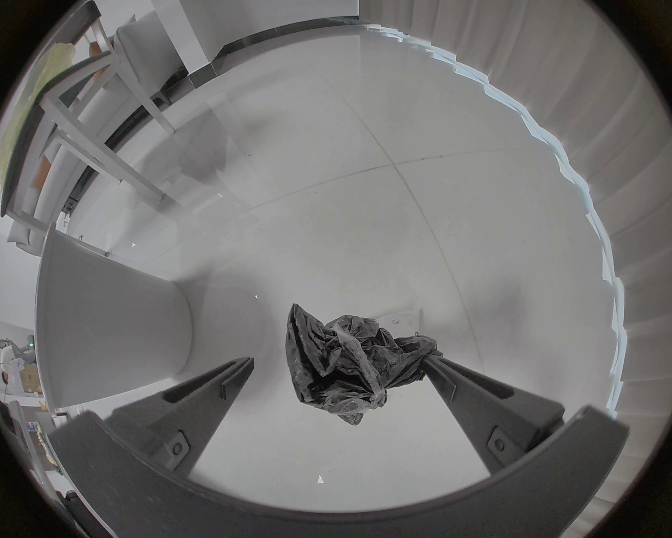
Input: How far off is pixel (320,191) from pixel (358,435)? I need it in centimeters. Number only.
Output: 37.9
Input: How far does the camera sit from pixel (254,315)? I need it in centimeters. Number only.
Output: 25.0
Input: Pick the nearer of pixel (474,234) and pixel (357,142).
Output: pixel (474,234)
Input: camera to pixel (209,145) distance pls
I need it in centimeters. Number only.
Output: 36.1
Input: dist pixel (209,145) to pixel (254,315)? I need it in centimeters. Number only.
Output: 46.6
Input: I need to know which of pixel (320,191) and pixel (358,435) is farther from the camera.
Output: pixel (320,191)
